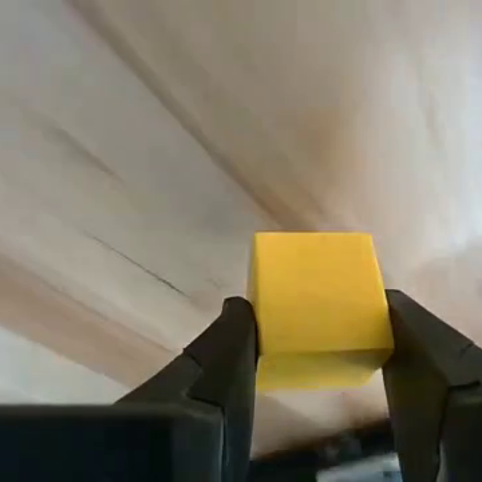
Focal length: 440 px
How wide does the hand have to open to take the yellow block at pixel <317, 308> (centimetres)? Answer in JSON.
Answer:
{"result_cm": 2.9}
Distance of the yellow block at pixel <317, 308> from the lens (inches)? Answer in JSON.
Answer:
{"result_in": 3.7}
